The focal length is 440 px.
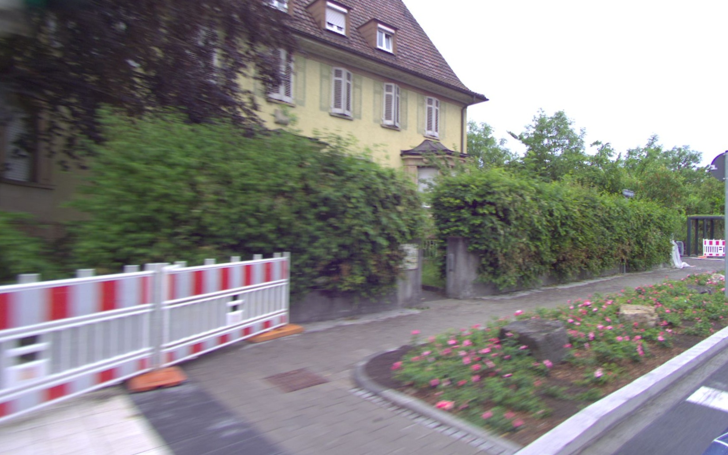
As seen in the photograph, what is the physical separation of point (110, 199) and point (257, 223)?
1.65m

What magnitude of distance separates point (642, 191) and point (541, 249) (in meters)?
10.2

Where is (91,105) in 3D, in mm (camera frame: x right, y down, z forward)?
(-4959, -2131, 8093)

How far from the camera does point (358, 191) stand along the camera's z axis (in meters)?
6.75

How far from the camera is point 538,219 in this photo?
9.74 meters

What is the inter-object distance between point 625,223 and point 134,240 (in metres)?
13.9

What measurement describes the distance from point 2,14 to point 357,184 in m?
5.35

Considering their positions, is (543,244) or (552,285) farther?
(552,285)

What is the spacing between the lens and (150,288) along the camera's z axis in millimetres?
4140

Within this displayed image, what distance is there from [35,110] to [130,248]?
18.2 feet

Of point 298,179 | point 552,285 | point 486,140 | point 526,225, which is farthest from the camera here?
point 486,140

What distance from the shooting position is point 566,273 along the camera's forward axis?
464 inches

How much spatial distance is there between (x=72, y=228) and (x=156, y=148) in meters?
1.21

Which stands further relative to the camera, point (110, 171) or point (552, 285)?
point (552, 285)

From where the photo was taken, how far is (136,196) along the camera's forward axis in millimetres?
4847

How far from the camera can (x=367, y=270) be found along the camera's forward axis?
7035 millimetres

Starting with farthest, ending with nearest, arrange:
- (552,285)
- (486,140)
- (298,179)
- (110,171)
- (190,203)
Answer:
(486,140), (552,285), (298,179), (190,203), (110,171)

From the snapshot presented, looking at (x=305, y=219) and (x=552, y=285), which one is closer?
(x=305, y=219)

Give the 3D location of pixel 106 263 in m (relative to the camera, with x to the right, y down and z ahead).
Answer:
(-2.72, 0.37, 4.71)

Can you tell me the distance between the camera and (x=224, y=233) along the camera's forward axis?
5523 mm

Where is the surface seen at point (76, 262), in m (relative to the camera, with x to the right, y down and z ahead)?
(-3.21, 0.37, 5.00)

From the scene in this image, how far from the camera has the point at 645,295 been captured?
347 inches

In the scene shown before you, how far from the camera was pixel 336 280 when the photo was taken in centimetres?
690
